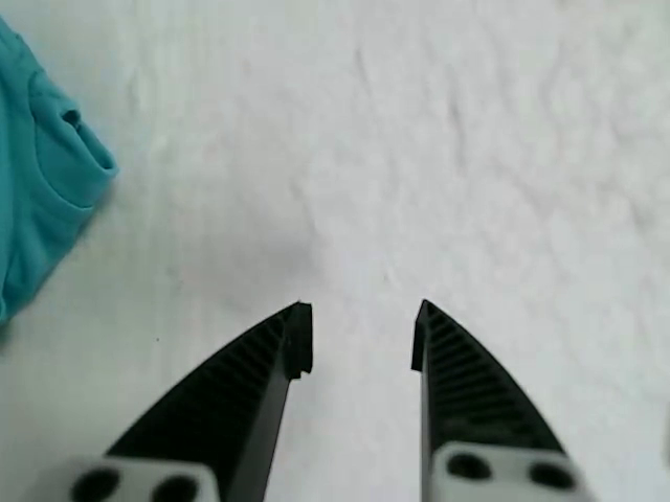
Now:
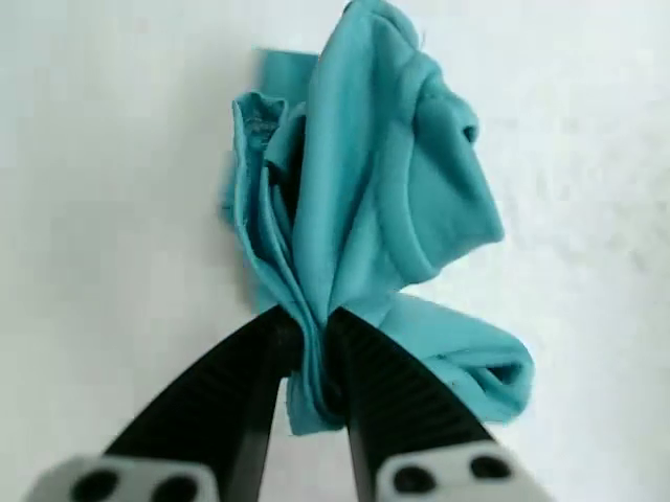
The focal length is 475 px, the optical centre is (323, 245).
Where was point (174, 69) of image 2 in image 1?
out of view
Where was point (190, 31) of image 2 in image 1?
out of view
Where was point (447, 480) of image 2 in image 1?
on the gripper
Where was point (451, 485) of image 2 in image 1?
on the gripper
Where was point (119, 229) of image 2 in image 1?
out of view
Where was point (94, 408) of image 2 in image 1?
out of view
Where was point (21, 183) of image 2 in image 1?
out of view
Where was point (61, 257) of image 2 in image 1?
out of view
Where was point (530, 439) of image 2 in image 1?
hidden
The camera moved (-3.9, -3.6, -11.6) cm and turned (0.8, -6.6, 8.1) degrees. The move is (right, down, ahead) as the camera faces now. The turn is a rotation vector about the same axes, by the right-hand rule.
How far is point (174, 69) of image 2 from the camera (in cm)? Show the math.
Match in image 1: out of view, so can't triangulate
Estimated depth ≈ 30.4 cm
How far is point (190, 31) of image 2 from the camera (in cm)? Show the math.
Match in image 1: out of view, so can't triangulate
Estimated depth ≈ 29.9 cm
